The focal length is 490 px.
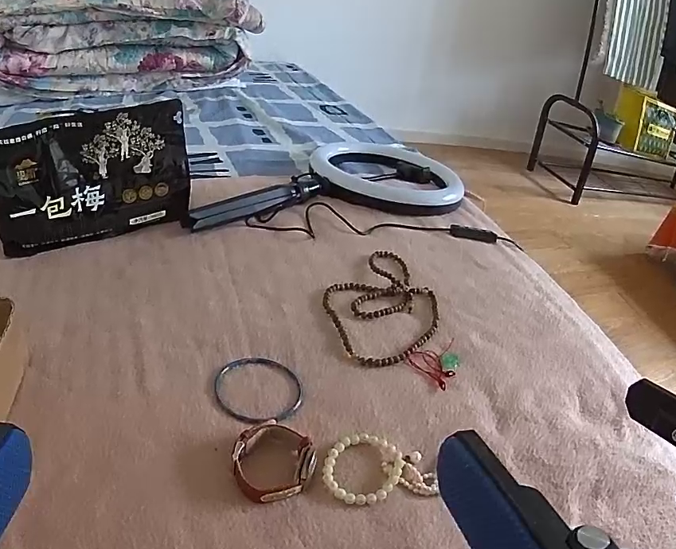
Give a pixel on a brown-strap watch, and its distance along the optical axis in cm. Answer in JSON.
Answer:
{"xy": [274, 475], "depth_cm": 32.1}

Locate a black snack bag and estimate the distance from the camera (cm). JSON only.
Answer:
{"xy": [88, 186], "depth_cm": 49.0}

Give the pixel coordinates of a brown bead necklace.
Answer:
(380, 309)

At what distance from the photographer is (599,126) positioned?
186.7cm

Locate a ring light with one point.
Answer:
(387,176)

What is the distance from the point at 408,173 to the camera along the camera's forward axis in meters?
0.81

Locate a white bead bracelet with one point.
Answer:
(357, 479)

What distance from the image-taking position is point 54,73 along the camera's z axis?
0.97 metres

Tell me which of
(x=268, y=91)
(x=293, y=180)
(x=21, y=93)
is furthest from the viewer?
(x=268, y=91)

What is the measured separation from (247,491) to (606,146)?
82.89 inches

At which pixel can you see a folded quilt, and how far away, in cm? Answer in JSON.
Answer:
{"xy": [112, 29], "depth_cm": 99.4}

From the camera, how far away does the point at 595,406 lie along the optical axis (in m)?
0.44

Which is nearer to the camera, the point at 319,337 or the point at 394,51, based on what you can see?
the point at 319,337

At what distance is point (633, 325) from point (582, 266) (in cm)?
27.8

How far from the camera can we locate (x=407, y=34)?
1778mm

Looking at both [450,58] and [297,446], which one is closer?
[297,446]

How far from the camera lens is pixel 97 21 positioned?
968 millimetres

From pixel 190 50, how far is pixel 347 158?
23.35 inches

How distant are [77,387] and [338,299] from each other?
267mm

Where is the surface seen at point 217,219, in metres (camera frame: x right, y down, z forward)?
(-0.142, -0.066, 0.572)

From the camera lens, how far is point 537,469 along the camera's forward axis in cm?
36.2

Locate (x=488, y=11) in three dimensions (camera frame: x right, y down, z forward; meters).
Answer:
(0.698, -1.103, 1.822)

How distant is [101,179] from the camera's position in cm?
49.6
